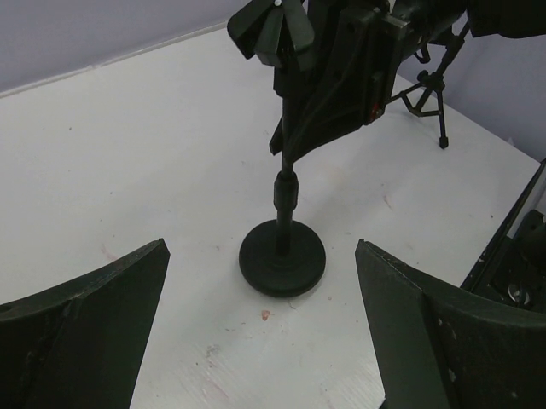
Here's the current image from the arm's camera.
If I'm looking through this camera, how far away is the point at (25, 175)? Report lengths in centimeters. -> 46.2 centimeters
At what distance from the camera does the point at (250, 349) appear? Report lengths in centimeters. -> 37.6 centimeters
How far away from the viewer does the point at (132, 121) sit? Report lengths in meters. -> 0.554 meters
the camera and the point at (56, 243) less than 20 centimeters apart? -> no
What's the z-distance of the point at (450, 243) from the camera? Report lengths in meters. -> 0.508 meters
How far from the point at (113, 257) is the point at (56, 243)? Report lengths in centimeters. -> 7.4 centimeters
